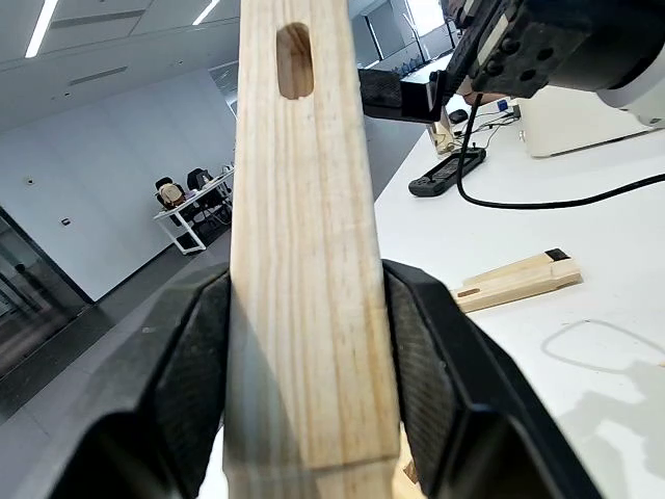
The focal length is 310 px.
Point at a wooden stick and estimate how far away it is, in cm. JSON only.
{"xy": [313, 428], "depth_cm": 7.2}
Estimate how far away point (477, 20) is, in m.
0.160
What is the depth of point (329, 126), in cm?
9.8
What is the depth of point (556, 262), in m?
0.435
